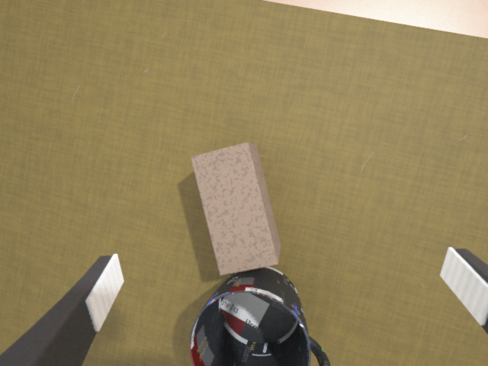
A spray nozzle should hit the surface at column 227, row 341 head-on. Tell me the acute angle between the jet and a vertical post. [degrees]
84
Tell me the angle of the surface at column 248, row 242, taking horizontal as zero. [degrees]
0
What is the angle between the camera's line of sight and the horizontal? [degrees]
80
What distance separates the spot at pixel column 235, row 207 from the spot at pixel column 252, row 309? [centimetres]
13
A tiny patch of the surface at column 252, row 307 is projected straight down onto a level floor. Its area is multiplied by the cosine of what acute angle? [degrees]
0
